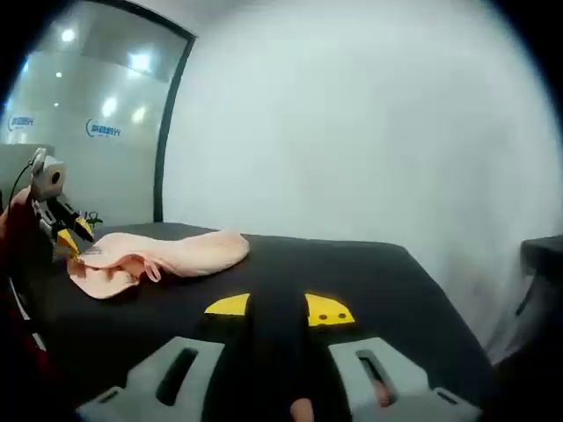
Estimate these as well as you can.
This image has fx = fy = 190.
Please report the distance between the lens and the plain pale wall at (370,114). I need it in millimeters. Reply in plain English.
The range from the camera to the plain pale wall at (370,114) is 520 mm.

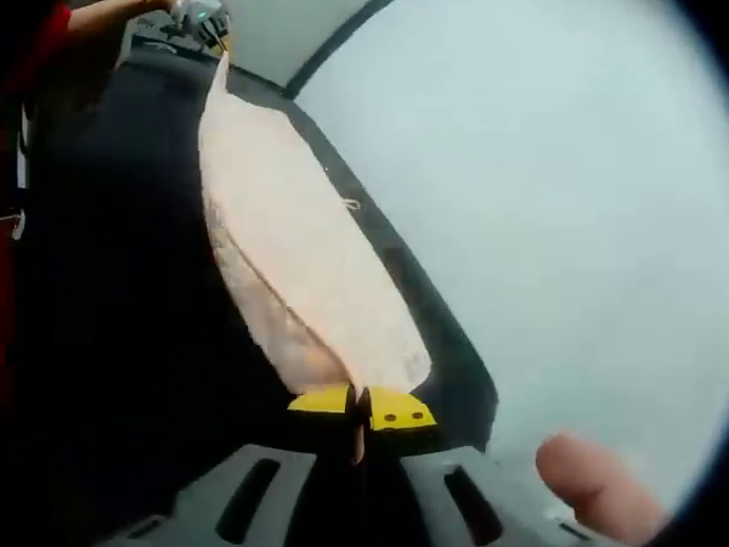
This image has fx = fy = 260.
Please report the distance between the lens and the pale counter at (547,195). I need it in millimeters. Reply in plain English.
The range from the camera to the pale counter at (547,195) is 438 mm.

